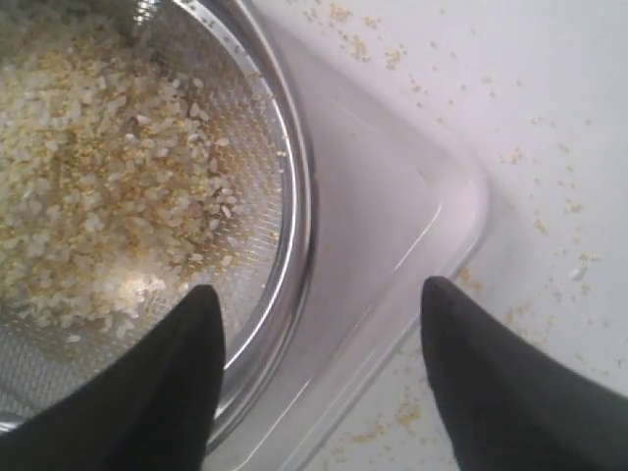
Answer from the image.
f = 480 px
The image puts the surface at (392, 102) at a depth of 196 mm.
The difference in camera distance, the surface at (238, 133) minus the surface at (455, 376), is 92 mm.
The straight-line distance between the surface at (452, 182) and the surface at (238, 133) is 87 mm.
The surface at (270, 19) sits 193 mm from the camera.
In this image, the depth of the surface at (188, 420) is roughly 96 mm.
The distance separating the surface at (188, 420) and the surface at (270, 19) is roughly 153 mm.
